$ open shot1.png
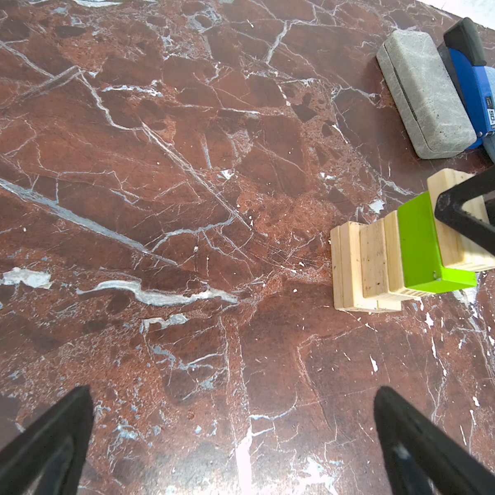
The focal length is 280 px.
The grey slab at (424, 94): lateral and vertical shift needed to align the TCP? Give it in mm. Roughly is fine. right 233mm, up 91mm
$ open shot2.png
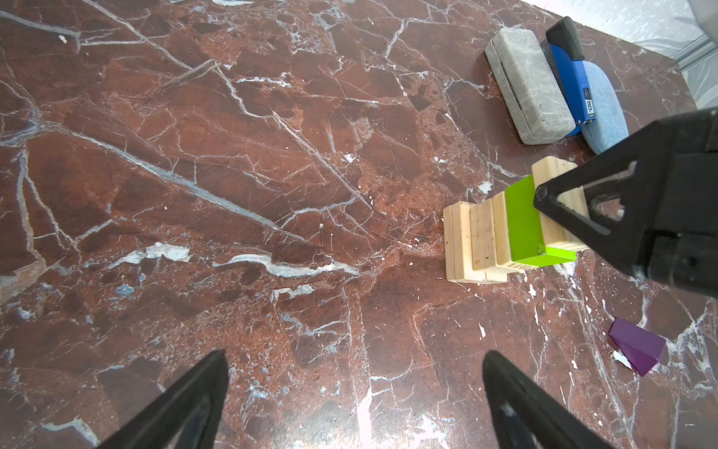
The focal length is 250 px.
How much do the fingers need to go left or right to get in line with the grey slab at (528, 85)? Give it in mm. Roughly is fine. right 234mm
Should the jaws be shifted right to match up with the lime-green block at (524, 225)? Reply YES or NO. YES
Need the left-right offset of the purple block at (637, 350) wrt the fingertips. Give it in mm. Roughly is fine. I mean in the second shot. right 319mm
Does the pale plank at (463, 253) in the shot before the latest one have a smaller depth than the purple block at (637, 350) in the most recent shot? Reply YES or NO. YES
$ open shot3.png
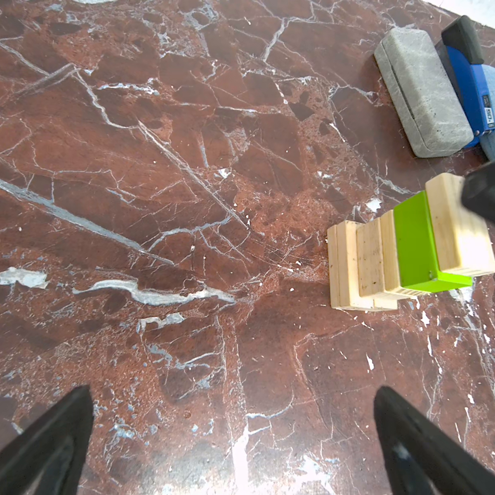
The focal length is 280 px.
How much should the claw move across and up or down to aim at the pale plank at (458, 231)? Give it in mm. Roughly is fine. right 139mm, up 19mm
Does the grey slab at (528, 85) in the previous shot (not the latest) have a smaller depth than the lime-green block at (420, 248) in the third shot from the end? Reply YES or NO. NO
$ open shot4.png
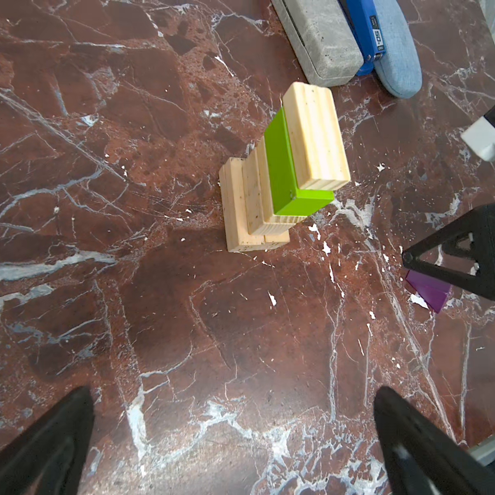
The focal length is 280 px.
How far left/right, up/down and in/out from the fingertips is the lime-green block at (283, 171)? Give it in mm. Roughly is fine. right 33mm, up 47mm, forward 120mm
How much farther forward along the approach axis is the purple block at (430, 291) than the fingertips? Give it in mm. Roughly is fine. 197mm
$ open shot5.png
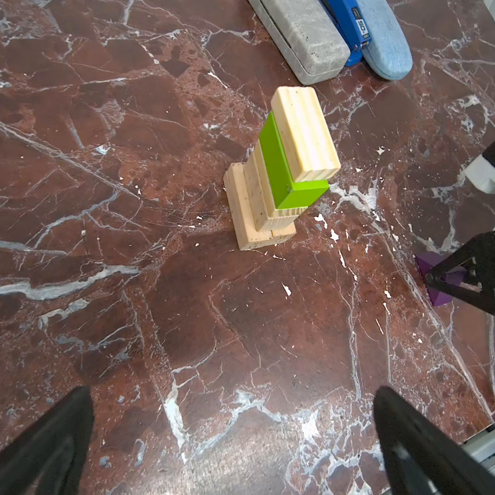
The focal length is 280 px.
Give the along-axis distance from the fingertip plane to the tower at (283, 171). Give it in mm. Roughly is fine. 132mm
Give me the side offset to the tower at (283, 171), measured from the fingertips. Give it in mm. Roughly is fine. right 35mm
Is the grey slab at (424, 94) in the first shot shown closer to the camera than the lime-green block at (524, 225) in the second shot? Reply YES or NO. NO
